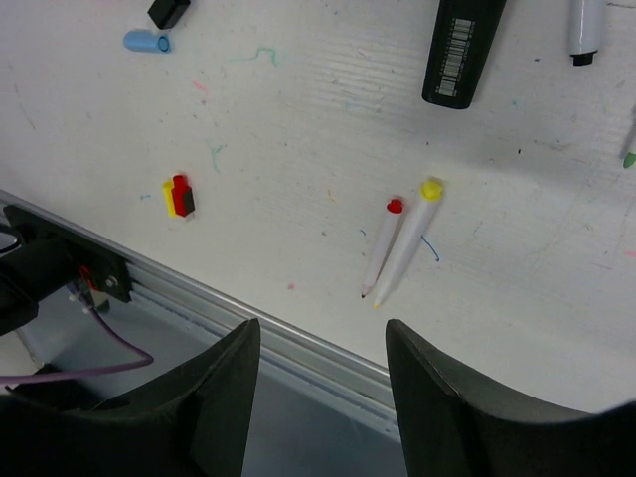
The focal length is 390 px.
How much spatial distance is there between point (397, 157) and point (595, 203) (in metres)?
0.10

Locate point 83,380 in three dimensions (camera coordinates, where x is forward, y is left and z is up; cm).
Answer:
(78.5, 49.2, -27.5)

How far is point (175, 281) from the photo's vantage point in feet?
1.35

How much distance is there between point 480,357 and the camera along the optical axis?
0.28 meters

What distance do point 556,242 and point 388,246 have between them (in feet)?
0.32

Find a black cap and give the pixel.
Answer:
(168, 11)

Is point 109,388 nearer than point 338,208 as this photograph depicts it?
No

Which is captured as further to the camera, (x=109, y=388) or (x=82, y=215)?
(x=109, y=388)

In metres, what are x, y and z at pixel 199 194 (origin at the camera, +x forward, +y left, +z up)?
(0.321, 0.104, 0.042)

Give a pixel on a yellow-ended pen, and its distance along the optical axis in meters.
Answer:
[406,239], 0.249 meters

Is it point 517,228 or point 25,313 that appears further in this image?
point 25,313

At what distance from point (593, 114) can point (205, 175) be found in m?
0.25

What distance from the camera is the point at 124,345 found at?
53.5 cm

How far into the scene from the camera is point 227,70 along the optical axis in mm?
245

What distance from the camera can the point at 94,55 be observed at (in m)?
0.29

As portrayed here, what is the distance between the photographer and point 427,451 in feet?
0.30

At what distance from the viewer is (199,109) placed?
0.27 m

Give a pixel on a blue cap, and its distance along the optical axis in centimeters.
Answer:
(145, 40), 25.2 centimeters

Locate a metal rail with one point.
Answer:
(249, 314)

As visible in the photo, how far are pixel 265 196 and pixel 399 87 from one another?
0.417 ft

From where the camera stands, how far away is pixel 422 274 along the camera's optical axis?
0.860 ft

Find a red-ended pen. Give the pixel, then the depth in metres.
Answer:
[382, 247], 0.263 metres
